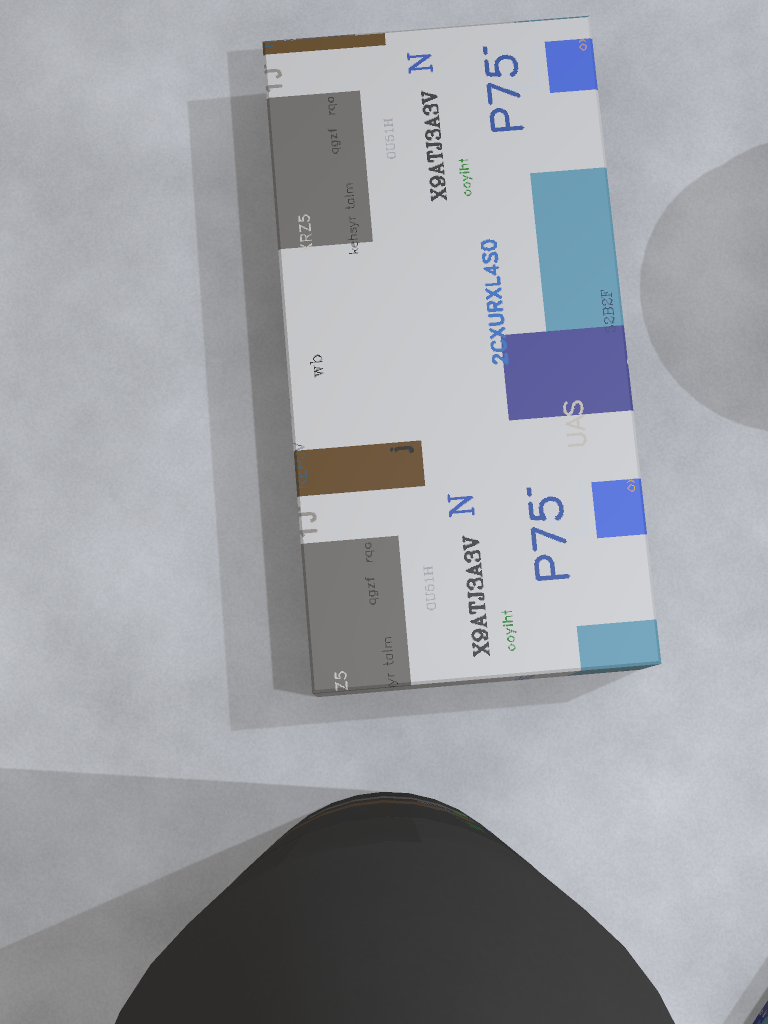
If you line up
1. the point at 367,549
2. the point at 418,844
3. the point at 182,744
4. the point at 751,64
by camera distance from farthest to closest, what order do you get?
the point at 751,64 → the point at 182,744 → the point at 367,549 → the point at 418,844

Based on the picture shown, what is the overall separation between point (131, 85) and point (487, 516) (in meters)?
0.183

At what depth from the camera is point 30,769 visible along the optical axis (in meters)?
0.451

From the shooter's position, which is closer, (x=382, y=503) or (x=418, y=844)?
(x=418, y=844)

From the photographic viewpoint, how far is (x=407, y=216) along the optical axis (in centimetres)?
43.8

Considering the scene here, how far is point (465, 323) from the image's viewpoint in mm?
434

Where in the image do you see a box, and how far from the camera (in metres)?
(456, 359), 0.432 metres

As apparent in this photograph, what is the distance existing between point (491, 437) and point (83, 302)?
0.450ft

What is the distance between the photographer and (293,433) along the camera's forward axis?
0.429 meters

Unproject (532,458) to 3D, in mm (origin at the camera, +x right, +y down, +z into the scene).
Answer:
(41, -15, 428)

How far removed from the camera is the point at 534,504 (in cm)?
42.6

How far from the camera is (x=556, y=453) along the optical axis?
428mm

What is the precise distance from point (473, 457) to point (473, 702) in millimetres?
76

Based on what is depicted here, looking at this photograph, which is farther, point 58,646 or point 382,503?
point 58,646

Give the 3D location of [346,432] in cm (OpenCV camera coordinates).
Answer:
(-1.0, -2.2, 42.9)

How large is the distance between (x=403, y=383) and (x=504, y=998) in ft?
0.849

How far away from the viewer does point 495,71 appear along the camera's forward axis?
44.5 cm

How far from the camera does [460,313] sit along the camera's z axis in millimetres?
434
